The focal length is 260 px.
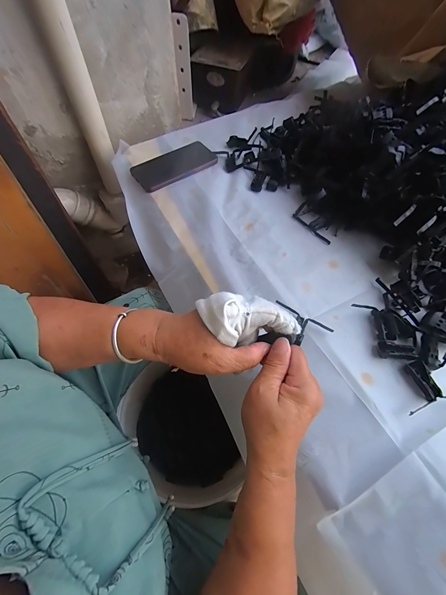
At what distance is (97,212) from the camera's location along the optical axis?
0.695m

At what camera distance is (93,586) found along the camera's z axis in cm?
16.3

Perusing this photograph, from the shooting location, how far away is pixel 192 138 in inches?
22.11

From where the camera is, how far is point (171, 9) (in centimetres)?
48.1

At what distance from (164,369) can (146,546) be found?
438 mm

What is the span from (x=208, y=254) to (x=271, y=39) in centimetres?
58.7

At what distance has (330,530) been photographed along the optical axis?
0.850ft

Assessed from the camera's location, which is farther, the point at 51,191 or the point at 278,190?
the point at 51,191

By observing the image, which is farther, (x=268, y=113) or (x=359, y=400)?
(x=268, y=113)

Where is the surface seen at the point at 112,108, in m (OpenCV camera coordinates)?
(-0.239, -0.409, 0.565)

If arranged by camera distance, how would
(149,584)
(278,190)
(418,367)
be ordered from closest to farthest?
(149,584), (418,367), (278,190)

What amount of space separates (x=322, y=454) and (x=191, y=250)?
1.058 feet

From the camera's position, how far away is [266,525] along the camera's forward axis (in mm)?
212

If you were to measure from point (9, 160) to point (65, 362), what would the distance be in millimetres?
480

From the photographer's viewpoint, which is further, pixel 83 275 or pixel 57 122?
pixel 83 275

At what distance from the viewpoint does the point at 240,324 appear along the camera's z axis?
0.233 meters

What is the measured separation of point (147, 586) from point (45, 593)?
9.0cm

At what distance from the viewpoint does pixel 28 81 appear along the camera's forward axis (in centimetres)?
46.5

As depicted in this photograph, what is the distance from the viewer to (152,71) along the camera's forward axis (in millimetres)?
534

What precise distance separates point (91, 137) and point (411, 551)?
0.808 metres

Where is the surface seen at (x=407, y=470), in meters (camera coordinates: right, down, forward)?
(0.193, 0.181, 0.273)

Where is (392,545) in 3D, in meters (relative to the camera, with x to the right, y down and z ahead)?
(0.161, 0.236, 0.248)

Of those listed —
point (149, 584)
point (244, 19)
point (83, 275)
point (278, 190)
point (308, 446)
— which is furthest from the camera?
point (83, 275)
